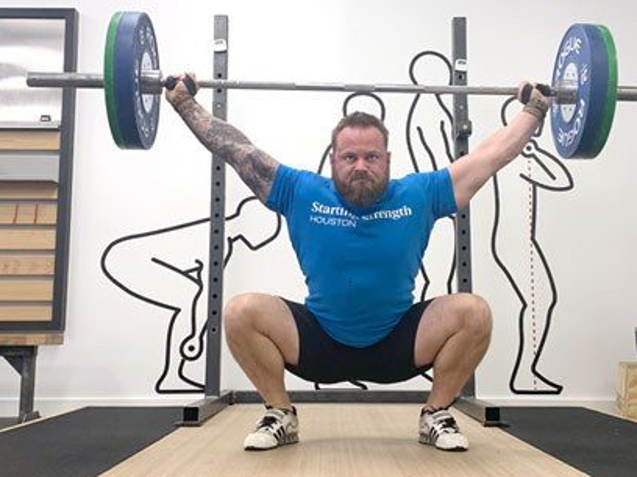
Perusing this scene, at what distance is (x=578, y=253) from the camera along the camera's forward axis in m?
3.70

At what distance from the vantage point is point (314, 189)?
2.03 meters

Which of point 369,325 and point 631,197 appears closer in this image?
point 369,325

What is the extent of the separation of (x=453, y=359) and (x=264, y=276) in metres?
1.90

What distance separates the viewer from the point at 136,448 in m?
1.97

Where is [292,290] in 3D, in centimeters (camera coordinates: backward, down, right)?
(-373, 26, -13)

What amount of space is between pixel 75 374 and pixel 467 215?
82.0 inches

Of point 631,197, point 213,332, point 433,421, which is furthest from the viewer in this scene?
point 631,197

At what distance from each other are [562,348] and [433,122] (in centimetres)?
130

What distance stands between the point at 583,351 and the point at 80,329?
246 centimetres

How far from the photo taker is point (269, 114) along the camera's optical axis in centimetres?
382

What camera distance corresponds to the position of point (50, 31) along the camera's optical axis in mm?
3881

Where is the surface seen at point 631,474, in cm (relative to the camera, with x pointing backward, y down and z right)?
(-154, 50, 66)

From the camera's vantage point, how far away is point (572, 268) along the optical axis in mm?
3691

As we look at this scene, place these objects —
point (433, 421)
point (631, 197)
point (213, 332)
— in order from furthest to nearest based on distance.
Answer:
point (631, 197) → point (213, 332) → point (433, 421)

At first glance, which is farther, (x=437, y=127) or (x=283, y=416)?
(x=437, y=127)

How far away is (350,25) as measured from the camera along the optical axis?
12.7 ft

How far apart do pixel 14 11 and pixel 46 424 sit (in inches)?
93.0

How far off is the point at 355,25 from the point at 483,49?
68 centimetres

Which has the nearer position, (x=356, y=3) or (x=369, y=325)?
(x=369, y=325)

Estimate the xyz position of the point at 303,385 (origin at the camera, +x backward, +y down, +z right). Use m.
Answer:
(-3.69, 0.72, -0.07)

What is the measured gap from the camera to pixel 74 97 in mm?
3828

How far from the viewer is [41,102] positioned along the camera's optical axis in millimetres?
3854
